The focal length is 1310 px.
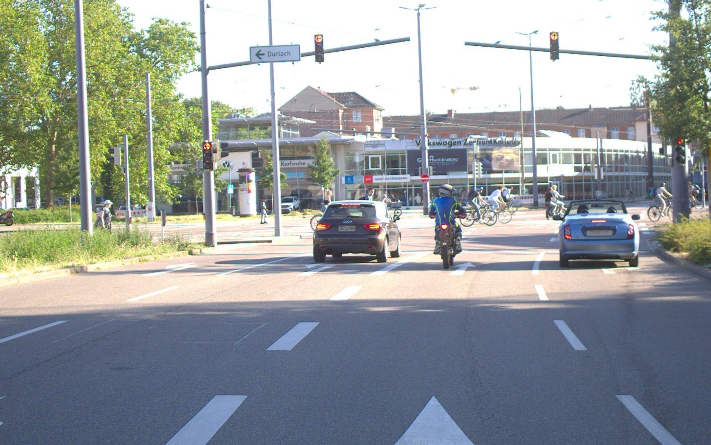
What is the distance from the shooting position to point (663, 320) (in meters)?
16.1

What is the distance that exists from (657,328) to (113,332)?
628 centimetres

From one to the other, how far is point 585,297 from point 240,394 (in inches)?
401

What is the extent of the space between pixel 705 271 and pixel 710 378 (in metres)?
14.6

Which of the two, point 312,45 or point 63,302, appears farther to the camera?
point 312,45

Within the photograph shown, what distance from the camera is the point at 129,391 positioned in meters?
10.5

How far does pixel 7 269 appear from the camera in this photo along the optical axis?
25047 millimetres

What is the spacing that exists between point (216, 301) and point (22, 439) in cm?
1045

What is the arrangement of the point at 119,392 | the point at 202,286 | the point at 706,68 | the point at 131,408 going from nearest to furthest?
the point at 131,408 < the point at 119,392 < the point at 202,286 < the point at 706,68

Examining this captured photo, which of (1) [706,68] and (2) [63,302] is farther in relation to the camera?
(1) [706,68]

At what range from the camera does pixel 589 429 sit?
868 cm

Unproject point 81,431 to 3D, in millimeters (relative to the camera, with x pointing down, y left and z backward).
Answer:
(1380, 1819, -8678)

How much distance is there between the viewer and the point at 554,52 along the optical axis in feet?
126

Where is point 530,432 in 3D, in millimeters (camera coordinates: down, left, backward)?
(1383, -1157, -8665)

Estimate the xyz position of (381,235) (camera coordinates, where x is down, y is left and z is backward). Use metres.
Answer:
(0.29, -0.59, -29.50)

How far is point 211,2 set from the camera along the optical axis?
38.4 metres

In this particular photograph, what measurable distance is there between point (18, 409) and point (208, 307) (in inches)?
342

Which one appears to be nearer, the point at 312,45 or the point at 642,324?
the point at 642,324

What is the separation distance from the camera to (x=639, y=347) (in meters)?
13.4

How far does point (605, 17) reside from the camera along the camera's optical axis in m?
38.2

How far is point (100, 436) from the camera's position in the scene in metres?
8.53

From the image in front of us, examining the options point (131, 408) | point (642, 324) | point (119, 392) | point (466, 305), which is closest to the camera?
point (131, 408)

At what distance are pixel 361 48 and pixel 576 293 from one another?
1950 centimetres
